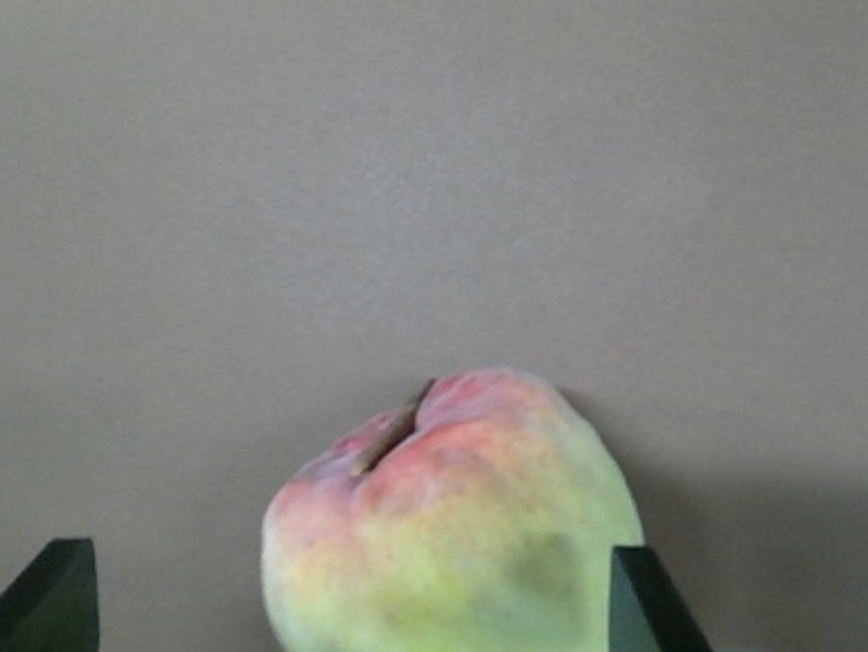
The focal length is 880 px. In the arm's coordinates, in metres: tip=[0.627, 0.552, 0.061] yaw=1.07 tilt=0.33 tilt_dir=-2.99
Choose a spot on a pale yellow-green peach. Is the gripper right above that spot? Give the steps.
Pale yellow-green peach: pixel (449, 558)
Where the gripper would land: (360, 564)
Gap right in the image ≈ 0.018 m
Gap up in the image ≈ 0.002 m
Image right, in the arm's axes = (cos(yaw), sin(yaw)) = (cos(1.07), sin(1.07)) = (0.480, 0.877)
Image up, in the arm's axes = (-sin(yaw), cos(yaw)) = (-0.877, 0.480)
Move = gap right * image right + gap up * image up = 0.018 * (0.480, 0.877) + 0.002 * (-0.877, 0.480) = (0.007, 0.017) m
New position = tip + move = (0.627, 0.552) + (0.007, 0.017) = (0.634, 0.569) m
Length of the move = sqrt(0.007^2 + 0.017^2) = 0.018 m
Lined up (within 0.02 m)? 0.018 < 0.02, so yes
